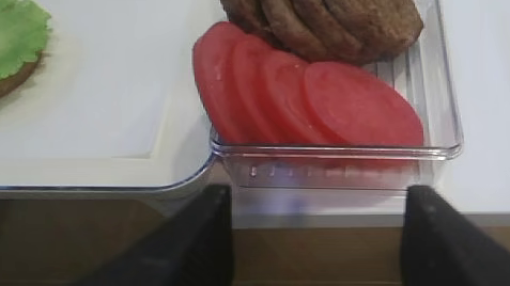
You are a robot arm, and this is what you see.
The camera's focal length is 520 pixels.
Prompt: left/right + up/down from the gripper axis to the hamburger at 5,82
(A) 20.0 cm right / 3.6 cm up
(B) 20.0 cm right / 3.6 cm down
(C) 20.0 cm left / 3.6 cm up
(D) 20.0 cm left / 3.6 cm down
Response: (D) 20.0 cm left / 3.6 cm down

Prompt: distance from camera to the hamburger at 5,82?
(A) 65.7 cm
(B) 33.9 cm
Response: (B) 33.9 cm

